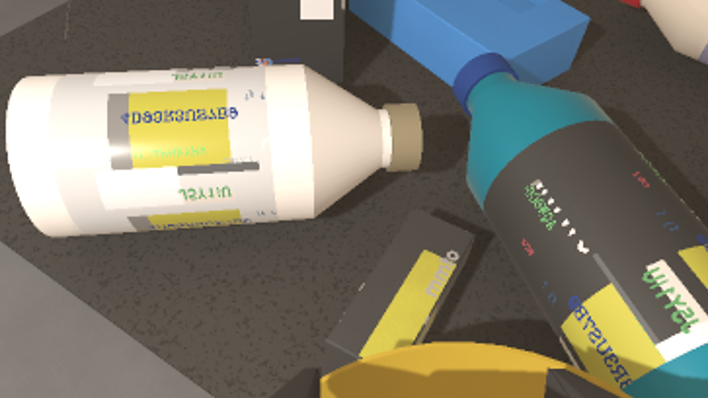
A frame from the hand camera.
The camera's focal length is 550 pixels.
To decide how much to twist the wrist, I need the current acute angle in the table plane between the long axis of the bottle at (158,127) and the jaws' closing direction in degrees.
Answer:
7
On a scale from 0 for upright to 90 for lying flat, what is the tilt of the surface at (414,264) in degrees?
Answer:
90
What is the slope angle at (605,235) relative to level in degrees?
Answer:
33
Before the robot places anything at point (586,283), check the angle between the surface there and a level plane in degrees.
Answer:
59
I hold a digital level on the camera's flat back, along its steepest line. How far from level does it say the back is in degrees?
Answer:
41
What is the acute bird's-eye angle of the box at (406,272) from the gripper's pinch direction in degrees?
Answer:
60
